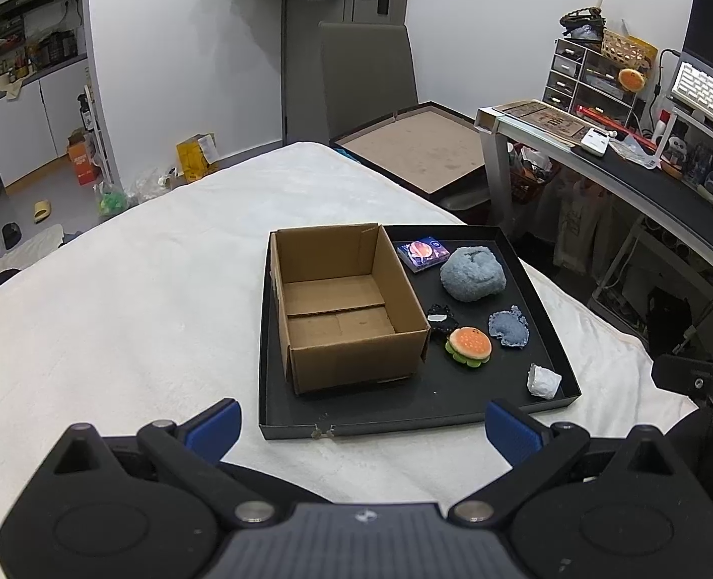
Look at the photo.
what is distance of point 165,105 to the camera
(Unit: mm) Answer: Around 1317 millimeters.
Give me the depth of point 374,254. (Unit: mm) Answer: It's about 523 millimeters away.
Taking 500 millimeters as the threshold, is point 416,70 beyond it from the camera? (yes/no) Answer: yes
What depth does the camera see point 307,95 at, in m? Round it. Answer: About 1.56 meters from the camera.
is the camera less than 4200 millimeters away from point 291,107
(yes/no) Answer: yes
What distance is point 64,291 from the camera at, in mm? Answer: 520 millimeters, roughly.
